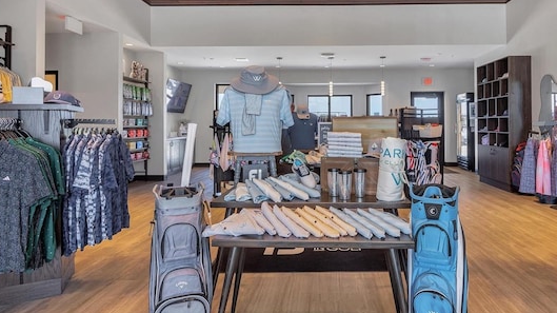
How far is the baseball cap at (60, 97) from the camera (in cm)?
313.3
